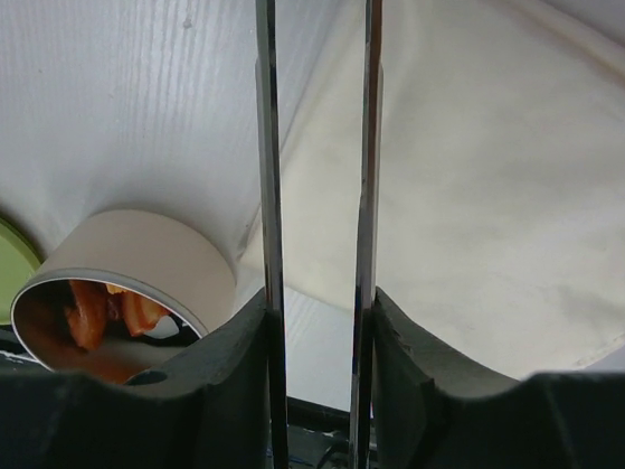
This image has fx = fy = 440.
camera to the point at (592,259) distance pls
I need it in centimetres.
Close to 23.0 centimetres.

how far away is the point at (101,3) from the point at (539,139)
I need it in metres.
About 0.206 metres apart.

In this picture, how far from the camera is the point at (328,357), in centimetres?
It's roughly 34.3 centimetres from the lens.

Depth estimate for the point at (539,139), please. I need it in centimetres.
Looks like 19.4 centimetres.

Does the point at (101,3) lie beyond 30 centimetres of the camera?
No.

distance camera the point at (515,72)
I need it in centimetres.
17.7 centimetres.

